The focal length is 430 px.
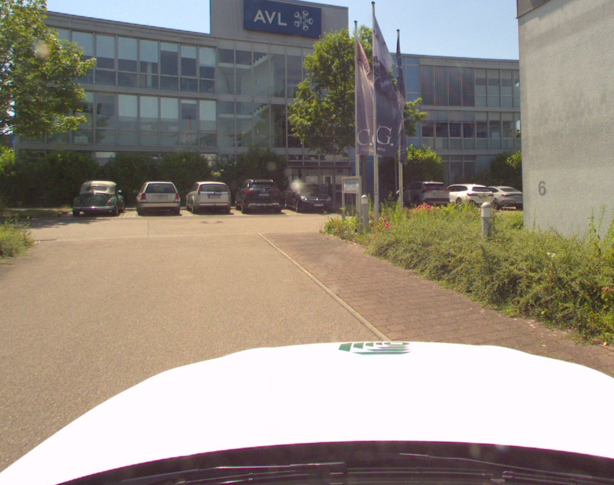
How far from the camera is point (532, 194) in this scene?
11.1 metres

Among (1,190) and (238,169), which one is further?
(238,169)

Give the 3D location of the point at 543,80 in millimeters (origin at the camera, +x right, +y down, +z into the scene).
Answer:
(6200, -4140, 10153)

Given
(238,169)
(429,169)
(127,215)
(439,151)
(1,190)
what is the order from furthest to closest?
(439,151)
(429,169)
(238,169)
(1,190)
(127,215)

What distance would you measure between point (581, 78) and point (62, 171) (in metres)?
23.8

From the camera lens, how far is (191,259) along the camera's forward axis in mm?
9020

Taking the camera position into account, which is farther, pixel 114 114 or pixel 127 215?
pixel 114 114

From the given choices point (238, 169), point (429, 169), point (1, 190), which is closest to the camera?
point (1, 190)

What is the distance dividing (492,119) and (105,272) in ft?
114

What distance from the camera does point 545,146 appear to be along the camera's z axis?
413 inches

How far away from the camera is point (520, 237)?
5829mm

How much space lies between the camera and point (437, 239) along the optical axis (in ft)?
24.7

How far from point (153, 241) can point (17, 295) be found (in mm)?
5072

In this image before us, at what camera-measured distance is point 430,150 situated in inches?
1316

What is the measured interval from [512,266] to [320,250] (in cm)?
502

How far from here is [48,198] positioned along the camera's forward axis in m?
27.4

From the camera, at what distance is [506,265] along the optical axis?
5158 millimetres

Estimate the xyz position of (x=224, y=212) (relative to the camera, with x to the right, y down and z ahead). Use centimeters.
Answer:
(-395, -156, 2245)

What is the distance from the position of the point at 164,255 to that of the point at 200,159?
17.6m

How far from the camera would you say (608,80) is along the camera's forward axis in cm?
831

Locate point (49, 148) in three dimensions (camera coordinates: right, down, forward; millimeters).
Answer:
(-14595, -5535, 26885)

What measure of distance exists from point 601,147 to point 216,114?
25.5m

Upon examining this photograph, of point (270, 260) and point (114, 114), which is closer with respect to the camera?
point (270, 260)
